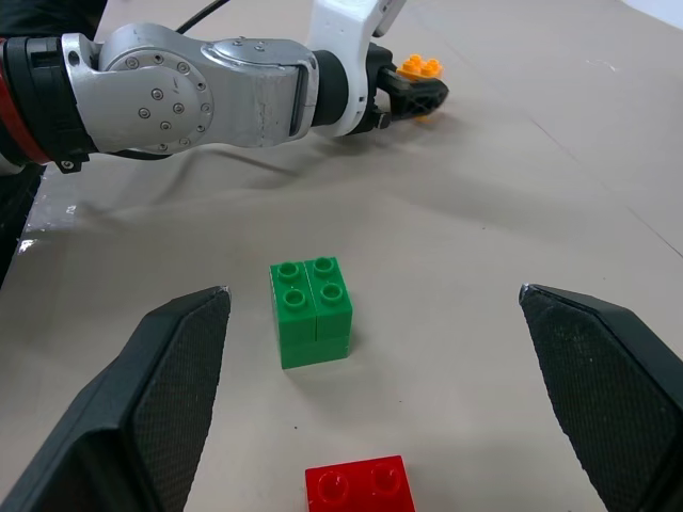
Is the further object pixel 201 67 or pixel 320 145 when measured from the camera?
pixel 320 145

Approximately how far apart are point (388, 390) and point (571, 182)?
222mm

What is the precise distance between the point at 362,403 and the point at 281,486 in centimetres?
4.7

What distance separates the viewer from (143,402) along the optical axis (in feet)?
0.199

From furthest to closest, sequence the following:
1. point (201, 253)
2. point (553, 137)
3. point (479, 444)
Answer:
1. point (553, 137)
2. point (201, 253)
3. point (479, 444)

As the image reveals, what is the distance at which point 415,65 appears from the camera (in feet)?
1.184

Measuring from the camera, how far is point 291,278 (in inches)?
7.25

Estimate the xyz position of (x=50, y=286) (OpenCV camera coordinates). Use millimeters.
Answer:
(-151, 17, 220)

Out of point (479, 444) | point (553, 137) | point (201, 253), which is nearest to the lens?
point (479, 444)

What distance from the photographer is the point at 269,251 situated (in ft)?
0.789

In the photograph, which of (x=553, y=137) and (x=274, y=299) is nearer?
(x=274, y=299)

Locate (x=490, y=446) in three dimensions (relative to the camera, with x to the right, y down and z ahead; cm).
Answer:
(6.4, 7.8, 17.0)

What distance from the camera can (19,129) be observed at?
0.659ft

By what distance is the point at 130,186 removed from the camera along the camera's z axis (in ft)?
0.913

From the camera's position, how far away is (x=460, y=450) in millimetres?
169

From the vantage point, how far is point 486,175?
0.996 feet

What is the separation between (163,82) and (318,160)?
122 millimetres

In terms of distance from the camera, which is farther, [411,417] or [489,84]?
[489,84]

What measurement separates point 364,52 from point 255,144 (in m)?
0.096

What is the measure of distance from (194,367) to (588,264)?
24.8 centimetres

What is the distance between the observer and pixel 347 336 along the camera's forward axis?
190mm

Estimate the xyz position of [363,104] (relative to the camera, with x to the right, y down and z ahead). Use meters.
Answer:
(0.020, -0.106, 0.292)

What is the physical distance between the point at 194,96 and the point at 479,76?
31.7 cm
